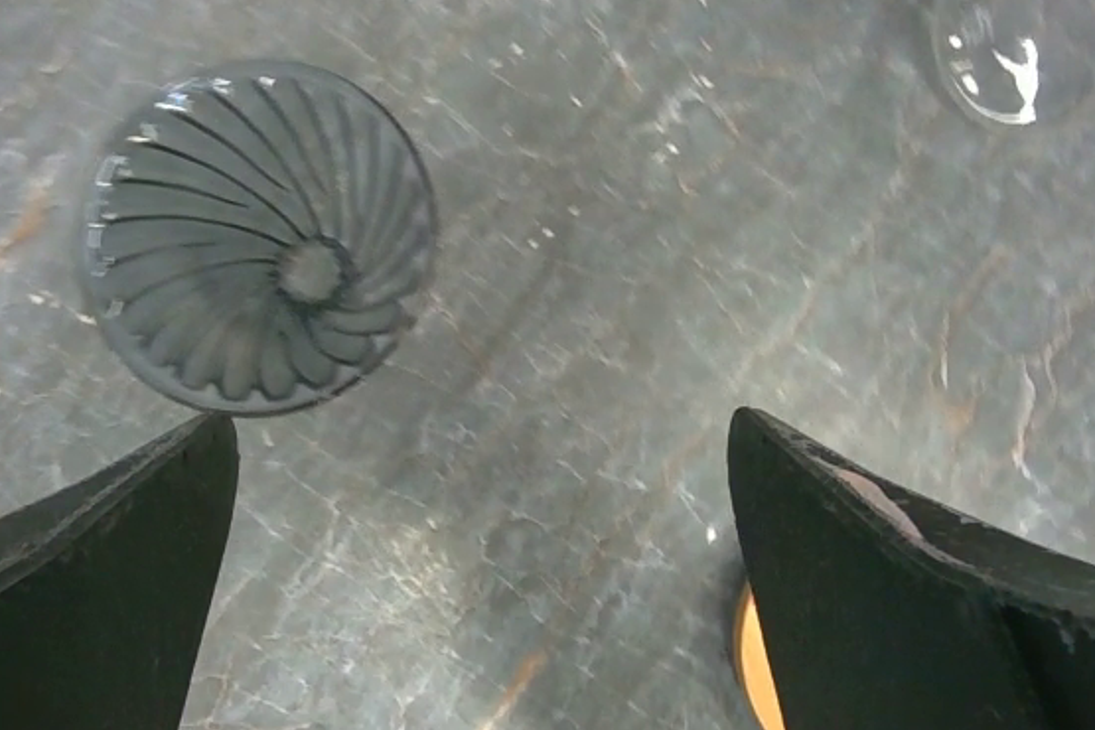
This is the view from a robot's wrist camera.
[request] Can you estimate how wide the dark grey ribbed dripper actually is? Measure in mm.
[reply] 109 millimeters
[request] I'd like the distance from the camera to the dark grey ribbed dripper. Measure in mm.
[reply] 317 millimeters
